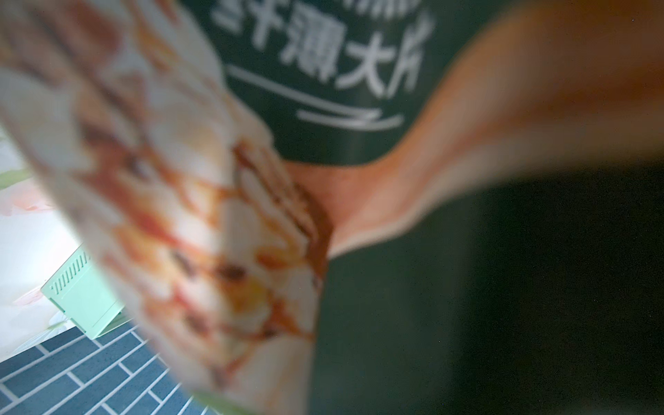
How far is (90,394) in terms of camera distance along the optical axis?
457 mm

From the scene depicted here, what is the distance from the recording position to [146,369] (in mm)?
553

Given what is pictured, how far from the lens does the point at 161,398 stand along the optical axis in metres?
0.533

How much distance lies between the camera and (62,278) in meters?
0.303

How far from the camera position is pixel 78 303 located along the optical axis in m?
0.301

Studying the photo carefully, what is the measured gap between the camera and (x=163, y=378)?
1.852 ft

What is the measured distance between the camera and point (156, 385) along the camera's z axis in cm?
54.4

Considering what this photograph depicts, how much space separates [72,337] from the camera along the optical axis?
1.627ft
